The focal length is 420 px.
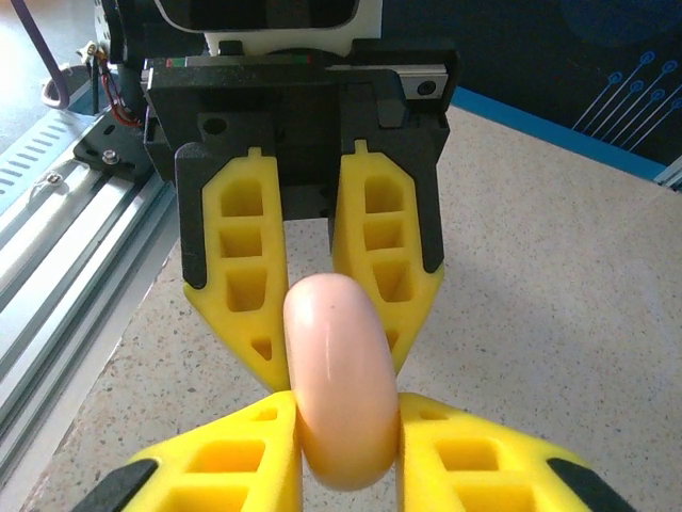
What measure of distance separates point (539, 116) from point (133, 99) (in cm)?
62.7

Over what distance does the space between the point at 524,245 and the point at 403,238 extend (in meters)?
0.428

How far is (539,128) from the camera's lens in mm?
690

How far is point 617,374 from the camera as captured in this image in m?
0.417

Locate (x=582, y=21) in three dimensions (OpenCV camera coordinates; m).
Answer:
(0.340, -0.338, 0.585)

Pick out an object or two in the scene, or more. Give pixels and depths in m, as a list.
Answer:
- rail [64, 213]: 0.351 m
- case [339, 373]: 0.078 m

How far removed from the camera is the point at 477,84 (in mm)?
685

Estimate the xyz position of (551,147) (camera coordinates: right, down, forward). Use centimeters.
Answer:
(32.1, -17.3, 63.7)

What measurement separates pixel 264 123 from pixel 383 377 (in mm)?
74

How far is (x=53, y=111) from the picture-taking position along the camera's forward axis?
16.18 inches

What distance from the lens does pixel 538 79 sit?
0.658 meters

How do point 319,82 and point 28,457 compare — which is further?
point 28,457

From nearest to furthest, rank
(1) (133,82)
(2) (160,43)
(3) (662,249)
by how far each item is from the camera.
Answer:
(2) (160,43) < (1) (133,82) < (3) (662,249)

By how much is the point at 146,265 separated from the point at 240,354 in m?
0.287

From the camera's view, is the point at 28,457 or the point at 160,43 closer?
the point at 28,457

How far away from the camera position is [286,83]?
11.4 cm

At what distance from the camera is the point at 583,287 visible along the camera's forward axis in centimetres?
47.6

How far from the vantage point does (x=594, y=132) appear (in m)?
0.709
